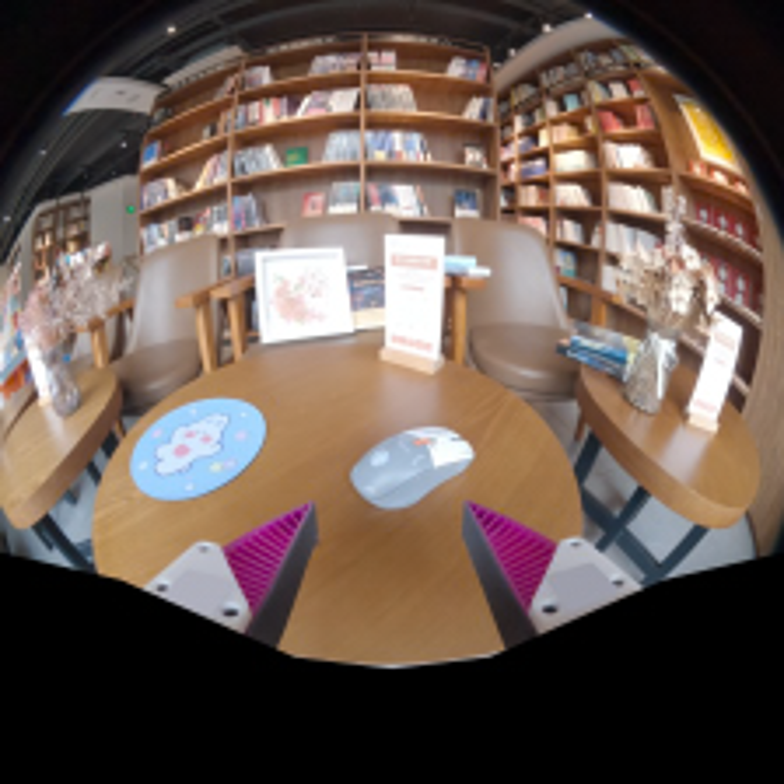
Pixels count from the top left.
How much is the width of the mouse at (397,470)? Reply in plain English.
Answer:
Close to 0.06 m.
